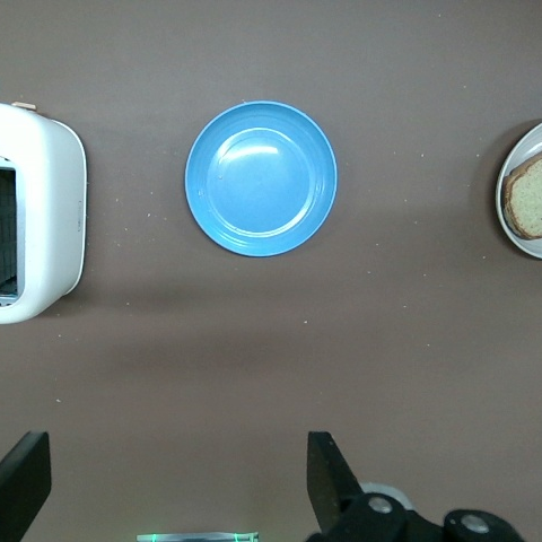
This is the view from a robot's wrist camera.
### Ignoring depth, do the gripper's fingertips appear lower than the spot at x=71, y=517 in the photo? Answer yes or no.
No.

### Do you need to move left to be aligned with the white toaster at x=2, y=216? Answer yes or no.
Yes.

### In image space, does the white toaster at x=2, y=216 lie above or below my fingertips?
Above.

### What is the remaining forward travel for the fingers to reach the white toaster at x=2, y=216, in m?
0.305

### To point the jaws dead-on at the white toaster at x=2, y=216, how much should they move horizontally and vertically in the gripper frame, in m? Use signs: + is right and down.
(-0.207, -0.099)

